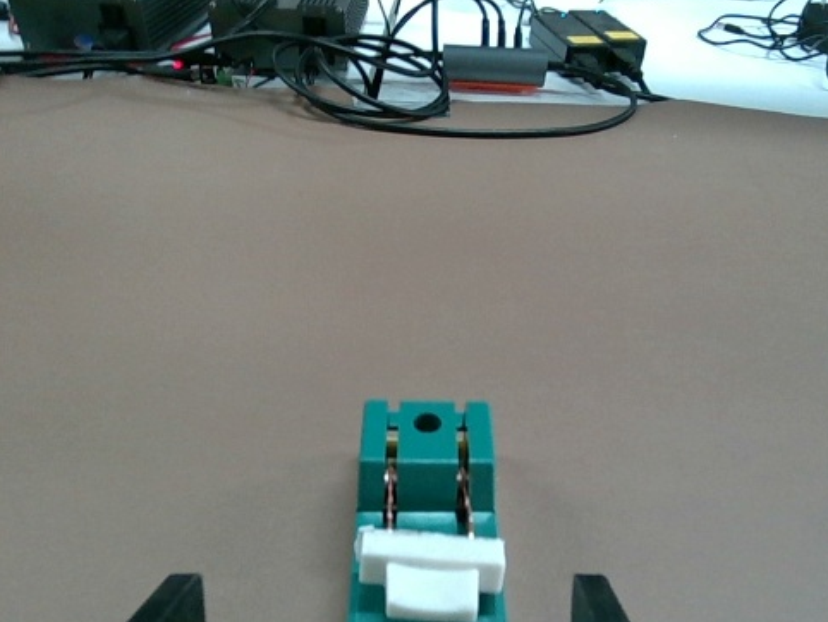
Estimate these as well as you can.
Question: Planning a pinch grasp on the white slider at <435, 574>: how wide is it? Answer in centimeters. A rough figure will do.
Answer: 2

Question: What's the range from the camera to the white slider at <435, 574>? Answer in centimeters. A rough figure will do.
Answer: 17

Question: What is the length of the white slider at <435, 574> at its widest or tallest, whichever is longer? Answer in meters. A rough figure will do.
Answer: 0.04

